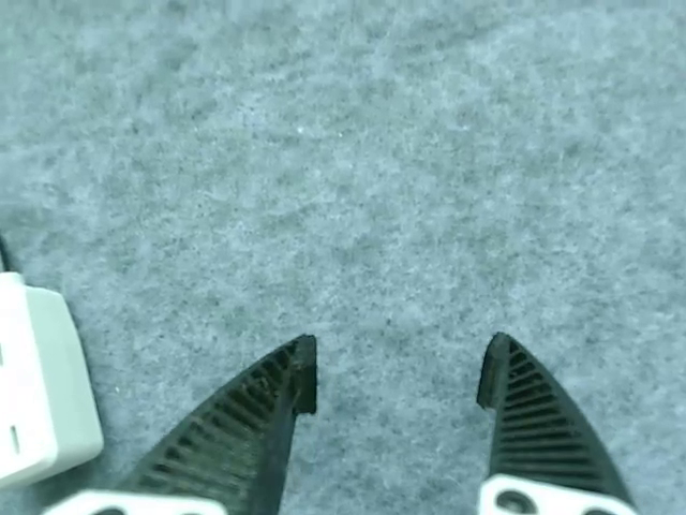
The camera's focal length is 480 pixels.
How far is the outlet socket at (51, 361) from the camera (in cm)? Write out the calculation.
Real size ~ 4.9 cm
Edge pixels: (51, 291), (51, 474)
Size in pixels = 474 - 291 = 183 px
Depth = focal length * real size / size in pixels = 480 * 4.9 / 183 = 12.9 cm
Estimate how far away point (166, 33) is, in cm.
15.2
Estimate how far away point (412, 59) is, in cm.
14.4
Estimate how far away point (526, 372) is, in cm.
10.6
